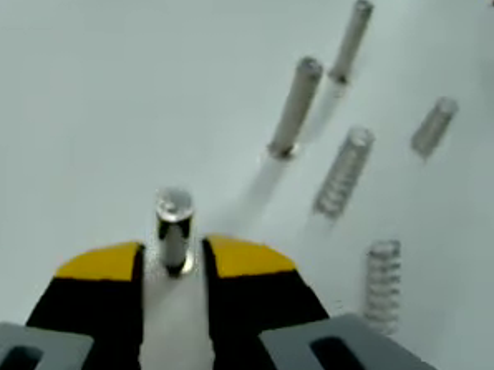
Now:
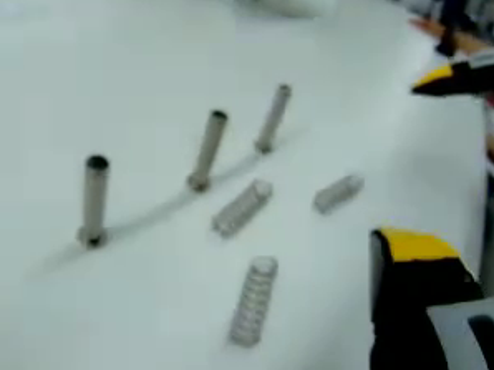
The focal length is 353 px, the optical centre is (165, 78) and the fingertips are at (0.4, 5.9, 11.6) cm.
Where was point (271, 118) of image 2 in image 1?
[348, 41]
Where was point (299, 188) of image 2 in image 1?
[392, 126]
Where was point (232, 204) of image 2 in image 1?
[333, 169]
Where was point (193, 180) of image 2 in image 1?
[276, 145]
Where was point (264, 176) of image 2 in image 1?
[358, 122]
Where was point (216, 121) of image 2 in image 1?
[306, 74]
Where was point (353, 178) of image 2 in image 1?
[444, 104]
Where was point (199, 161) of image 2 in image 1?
[285, 121]
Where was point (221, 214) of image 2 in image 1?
[324, 186]
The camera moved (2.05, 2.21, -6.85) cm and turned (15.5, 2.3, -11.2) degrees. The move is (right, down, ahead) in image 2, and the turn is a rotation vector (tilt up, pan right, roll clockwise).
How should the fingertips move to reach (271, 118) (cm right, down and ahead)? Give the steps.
Same point in image 1: (348, 41)
Lens distortion: too large to triangulate
Depth ≈ 26.4 cm
Right of the camera ≈ 8.2 cm
Down from the camera ≈ 3.1 cm
From the fingertips = (right, down, depth) - fingertips = (8.2, 3.1, 26.4) - (0.4, 5.9, 11.6) = (7.8, -2.8, 14.8) cm
Between the fingers? no
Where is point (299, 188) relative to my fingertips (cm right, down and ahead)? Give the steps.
Same point in image 1: (392, 126)
Lens distortion: noticeable, but triangulation still works here
With the camera's turn undone = (392, 126) rotated by (-15.5, -2.3, 11.2) degrees = (369, 273)
Disparity in y = 273 - 188 = 85 px
Pixels from centre = 273 - 78 = 195 px
Depth = (focal length × move down - pixels from centre × move ahead) / disparity = (353 × 2.21 - 195 × (-6.85)) / 85 = (780.13 - (-1335.75)) / 85 = 2115.88 / 85 = 24.9 cm
Right of the camera ≈ 10.3 cm
Down from the camera ≈ 8.5 cm
From the fingertips = (right, down, depth) - fingertips = (10.3, 8.5, 24.9) - (0.4, 5.9, 11.6) = (9.9, 2.6, 13.3) cm
Between the fingers? no
